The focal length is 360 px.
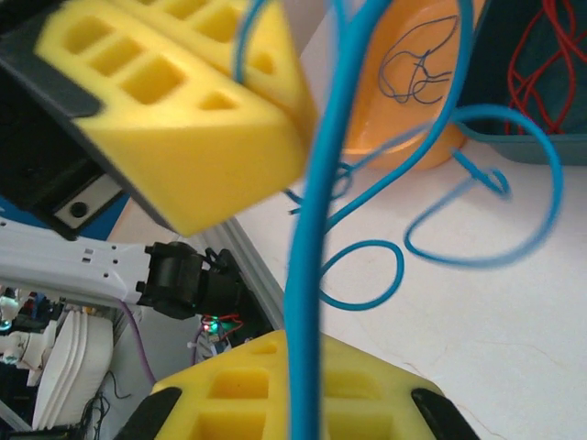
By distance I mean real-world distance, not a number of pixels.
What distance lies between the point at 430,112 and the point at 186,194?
372 mm

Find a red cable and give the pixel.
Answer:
(540,64)

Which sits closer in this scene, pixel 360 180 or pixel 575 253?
pixel 575 253

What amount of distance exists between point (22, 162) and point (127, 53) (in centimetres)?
5.6

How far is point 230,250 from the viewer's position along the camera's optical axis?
58.9cm

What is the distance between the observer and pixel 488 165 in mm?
320

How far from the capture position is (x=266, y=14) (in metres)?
0.074

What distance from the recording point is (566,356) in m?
0.235

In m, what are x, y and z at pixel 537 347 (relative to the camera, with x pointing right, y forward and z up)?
(0.170, 0.248, -0.089)

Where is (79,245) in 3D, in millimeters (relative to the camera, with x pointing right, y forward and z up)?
(-240, 405, -29)

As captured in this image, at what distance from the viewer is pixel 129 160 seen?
6.7cm

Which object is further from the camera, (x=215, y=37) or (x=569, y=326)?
(x=569, y=326)

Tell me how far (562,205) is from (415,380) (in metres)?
0.272

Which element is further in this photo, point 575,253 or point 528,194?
point 528,194

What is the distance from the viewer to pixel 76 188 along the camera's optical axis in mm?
125

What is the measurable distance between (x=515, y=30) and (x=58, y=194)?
378mm

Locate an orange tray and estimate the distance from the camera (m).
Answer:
(395, 117), 0.420 m

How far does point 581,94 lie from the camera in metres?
0.280

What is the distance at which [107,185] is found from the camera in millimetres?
129
